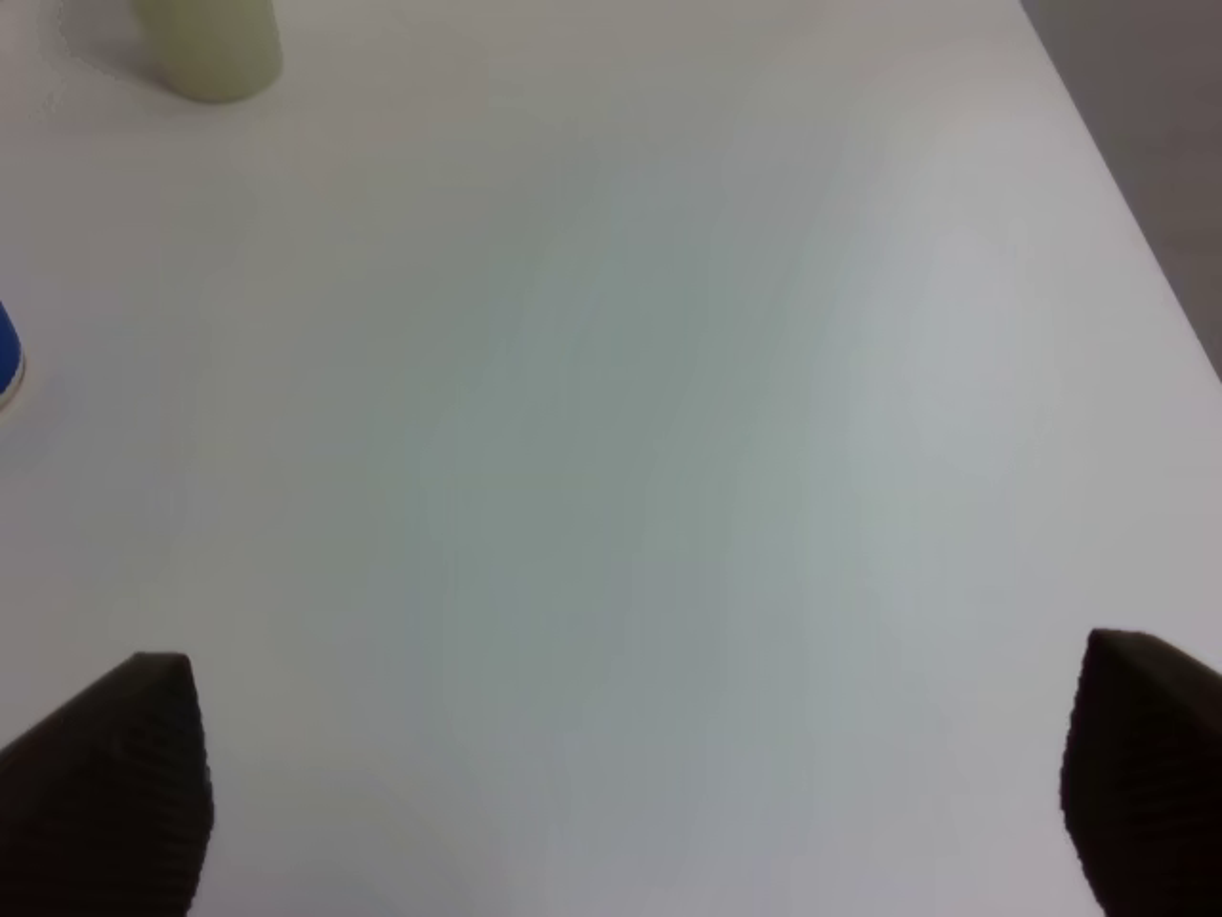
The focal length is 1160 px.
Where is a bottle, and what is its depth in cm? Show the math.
Location: (214, 46)
Edge pixels: (153, 51), (279, 51)
Span in the image = 279 − 153 = 126 px
True span ≈ 5.2 cm
Depth = focal length × true span / span in the image = 1160 × 5.2 / 126 = 47.9 cm
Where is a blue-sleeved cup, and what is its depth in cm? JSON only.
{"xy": [10, 344], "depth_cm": 39.7}
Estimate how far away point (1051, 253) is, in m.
0.476
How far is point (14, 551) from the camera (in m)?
0.371
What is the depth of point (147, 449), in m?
0.398
